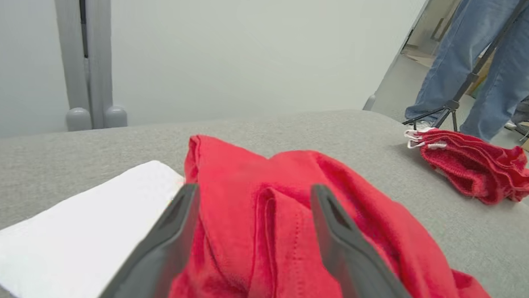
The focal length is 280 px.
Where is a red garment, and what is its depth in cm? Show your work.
Location: (484, 168)
Edges: (471, 196), (483, 141)
Size in the image = √((483 − 471)² + (196 − 141)²) = 56 px
Real size ≈ 7.3 cm
Distance from the camera = focal length × real size / size in the image = 280 × 7.3 / 56 = 36.5 cm
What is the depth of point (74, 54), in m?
0.452
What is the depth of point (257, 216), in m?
0.150
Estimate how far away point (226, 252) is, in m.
0.145
